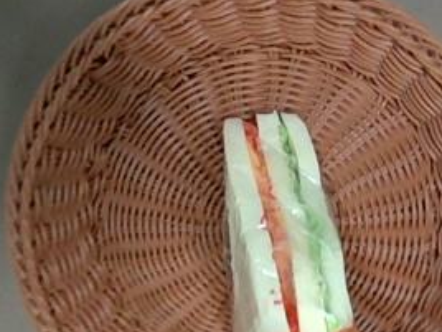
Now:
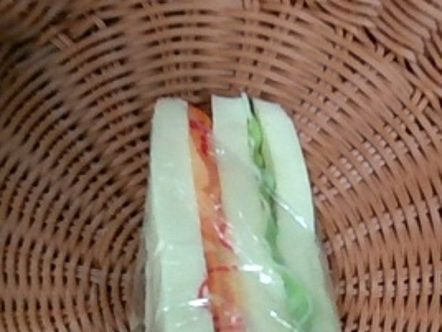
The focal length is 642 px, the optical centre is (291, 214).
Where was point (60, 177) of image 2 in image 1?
[171, 172]
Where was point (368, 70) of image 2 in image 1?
[348, 86]
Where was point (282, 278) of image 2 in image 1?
[304, 211]
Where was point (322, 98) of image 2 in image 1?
[322, 106]
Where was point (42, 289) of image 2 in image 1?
[166, 241]
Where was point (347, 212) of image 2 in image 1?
[344, 174]
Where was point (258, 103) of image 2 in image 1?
[283, 115]
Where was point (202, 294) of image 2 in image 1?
[262, 222]
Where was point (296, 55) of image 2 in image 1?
[303, 83]
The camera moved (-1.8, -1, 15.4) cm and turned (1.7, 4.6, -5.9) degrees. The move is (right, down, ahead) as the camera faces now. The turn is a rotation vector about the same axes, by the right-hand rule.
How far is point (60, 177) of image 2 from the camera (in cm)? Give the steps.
Same point in image 1: (171, 172)
Lens distortion: small
Without the rotation = (171, 172) rotated by (-1.7, -4.6, 5.9) degrees = (121, 175)
Shift in x = 121 - 60 = 61 px
Pixels from centre = 121 - 291 = -170 px
Depth = (focal length · move right - pixels from centre · move ahead) / shift = (642 · (-1.8) - (-170) · 15.4) / 61 = (-1155.6 - (-2618)) / 61 = 1462.4 / 61 = 24.0 cm
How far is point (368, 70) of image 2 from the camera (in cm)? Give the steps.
Same point in image 1: (348, 86)
Lens distortion: small
Without the rotation = (348, 86) rotated by (-1.7, -4.6, 5.9) degrees = (308, 110)
Shift in x = 308 - 368 = -60 px
Pixels from centre = 308 - 291 = 17 px
Depth = (focal length · move right - pixels from centre · move ahead) / shift = (642 · (-1.8) - 17 · 15.4) / (-60) = (-1155.6 - 261.8) / (-60) = -1417.4 / (-60) = 23.6 cm
